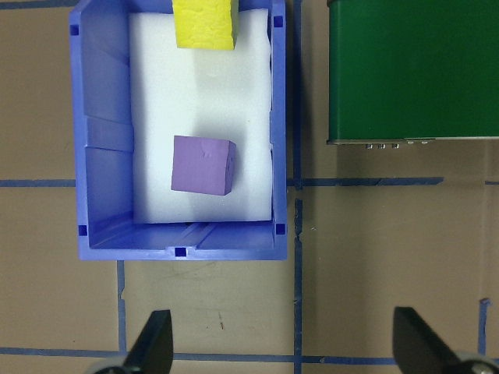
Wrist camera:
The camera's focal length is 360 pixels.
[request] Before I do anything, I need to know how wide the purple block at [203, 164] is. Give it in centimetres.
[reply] roughly 6.9cm
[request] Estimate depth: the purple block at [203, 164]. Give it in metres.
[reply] roughly 0.391m
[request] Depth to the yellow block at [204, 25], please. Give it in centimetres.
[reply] roughly 37.3cm
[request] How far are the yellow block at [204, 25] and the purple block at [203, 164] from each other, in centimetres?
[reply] roughly 14.4cm
